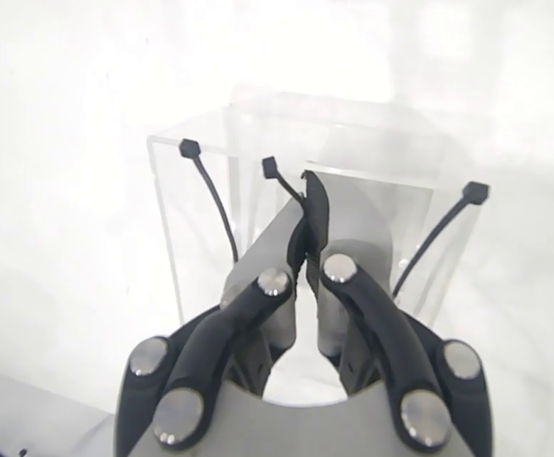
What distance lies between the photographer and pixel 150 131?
5.68 inches

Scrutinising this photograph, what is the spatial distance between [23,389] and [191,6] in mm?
3494

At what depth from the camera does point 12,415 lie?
3236mm

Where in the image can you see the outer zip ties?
[218, 200]

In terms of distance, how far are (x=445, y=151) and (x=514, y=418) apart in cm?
16.5

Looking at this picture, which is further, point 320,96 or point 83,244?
point 83,244

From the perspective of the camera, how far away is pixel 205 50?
0.115 meters

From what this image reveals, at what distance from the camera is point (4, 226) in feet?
0.733

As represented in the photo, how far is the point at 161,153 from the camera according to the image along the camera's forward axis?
14.9 cm

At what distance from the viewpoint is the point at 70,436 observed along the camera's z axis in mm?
3121

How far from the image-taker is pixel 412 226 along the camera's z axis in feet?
0.421

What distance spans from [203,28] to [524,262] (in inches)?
6.00

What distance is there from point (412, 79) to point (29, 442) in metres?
4.754

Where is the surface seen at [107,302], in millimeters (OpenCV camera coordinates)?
(-112, 48, 236)

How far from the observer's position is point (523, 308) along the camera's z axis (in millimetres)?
133

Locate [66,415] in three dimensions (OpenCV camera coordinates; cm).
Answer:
(-161.8, 144.5, 285.4)

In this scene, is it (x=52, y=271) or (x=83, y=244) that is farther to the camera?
(x=52, y=271)

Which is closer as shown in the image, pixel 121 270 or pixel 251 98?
pixel 251 98
